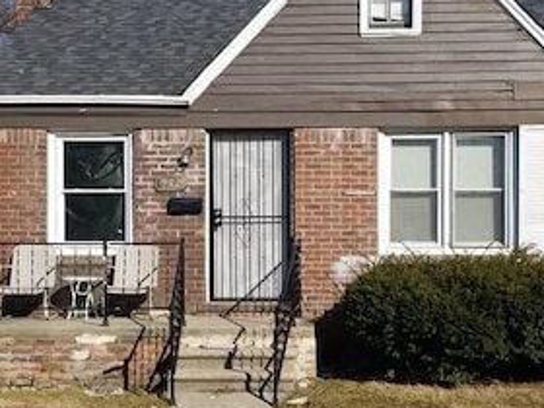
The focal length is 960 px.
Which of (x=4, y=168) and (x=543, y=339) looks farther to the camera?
(x=4, y=168)

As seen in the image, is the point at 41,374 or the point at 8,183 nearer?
the point at 41,374

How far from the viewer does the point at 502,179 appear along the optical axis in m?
11.7

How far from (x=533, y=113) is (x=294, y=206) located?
305cm

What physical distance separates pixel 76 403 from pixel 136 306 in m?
2.46

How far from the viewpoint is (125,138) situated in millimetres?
12016

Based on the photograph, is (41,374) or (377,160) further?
(377,160)

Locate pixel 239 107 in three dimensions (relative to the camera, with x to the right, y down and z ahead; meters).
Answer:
(-0.39, -1.17, 11.78)

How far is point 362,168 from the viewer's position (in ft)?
38.3

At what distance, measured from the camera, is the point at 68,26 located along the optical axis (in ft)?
44.5

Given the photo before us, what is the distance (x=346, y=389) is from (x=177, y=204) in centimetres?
329

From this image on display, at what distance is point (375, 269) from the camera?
415 inches

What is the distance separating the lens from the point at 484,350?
9707mm

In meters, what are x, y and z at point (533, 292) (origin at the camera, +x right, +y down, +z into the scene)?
(2.64, 0.90, 9.79)

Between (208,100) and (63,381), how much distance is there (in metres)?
3.90

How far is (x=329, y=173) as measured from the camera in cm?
1168

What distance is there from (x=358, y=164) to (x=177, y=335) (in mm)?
3267

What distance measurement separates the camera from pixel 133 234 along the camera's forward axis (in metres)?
11.8

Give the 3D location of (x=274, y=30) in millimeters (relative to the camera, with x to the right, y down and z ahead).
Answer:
(32, -2115, 11799)

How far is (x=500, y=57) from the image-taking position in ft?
38.2

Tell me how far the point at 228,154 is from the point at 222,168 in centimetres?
19
